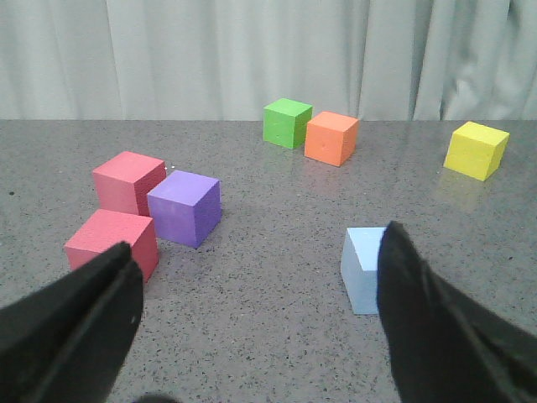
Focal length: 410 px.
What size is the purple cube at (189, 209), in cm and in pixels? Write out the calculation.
Actual span ≈ 9.4 cm
Edge pixels: (147, 199), (221, 217)
Apparent span = √((221 - 147)² + (217 - 199)²) = 76 px
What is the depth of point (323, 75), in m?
0.75
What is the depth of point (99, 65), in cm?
71.8
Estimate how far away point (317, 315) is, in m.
0.39
